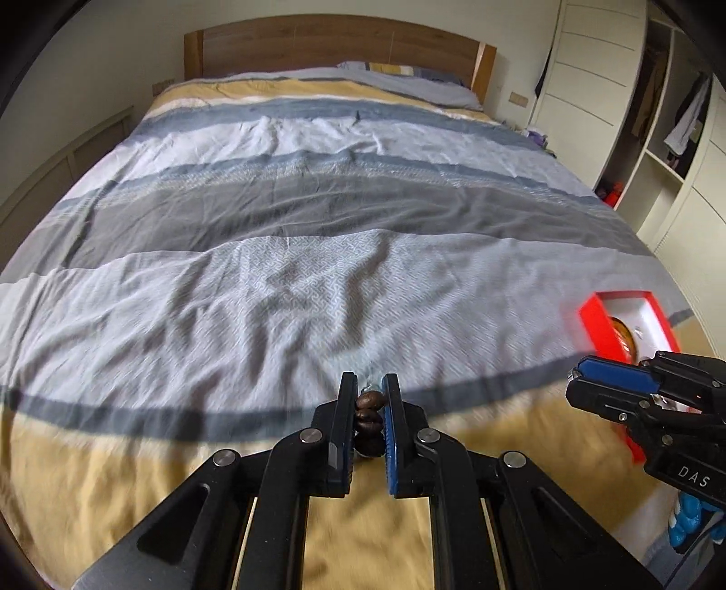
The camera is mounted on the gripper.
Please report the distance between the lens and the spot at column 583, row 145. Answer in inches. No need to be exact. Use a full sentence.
The range from the camera to the spot at column 583, row 145 is 44 inches.
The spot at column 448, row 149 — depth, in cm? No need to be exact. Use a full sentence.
The range from the camera to the spot at column 448, row 149 is 58 centimetres.
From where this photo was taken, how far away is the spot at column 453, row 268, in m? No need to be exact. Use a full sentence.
The camera is separated from the spot at column 453, row 268 by 0.28 metres.
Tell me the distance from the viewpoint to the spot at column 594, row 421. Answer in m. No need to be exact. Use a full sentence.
The spot at column 594, row 421 appears at a camera distance of 0.19 metres.
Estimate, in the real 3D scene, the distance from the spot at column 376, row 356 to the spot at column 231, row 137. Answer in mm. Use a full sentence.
The Euclidean distance from the spot at column 376, row 356 to the spot at column 231, row 137 measures 609 millimetres.
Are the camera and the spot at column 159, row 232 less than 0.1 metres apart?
no
